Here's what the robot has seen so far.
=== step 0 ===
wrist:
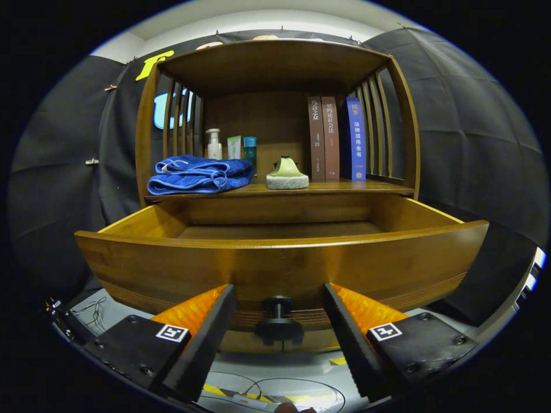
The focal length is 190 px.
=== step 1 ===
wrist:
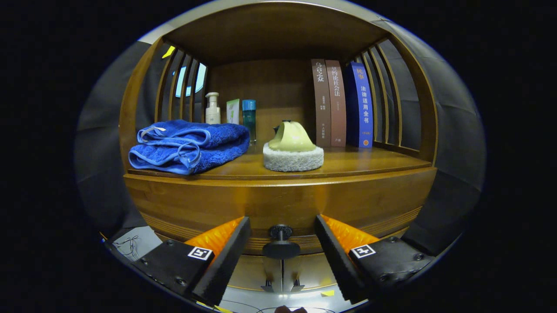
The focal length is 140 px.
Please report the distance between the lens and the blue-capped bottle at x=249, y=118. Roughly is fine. 357mm
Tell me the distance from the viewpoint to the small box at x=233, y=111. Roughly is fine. 356mm
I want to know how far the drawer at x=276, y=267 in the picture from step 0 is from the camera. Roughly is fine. 136mm
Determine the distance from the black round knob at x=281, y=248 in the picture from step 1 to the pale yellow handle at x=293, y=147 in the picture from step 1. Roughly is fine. 114mm
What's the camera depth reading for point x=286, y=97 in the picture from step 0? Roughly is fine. 562mm
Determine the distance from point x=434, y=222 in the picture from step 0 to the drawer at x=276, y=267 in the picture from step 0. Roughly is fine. 246mm
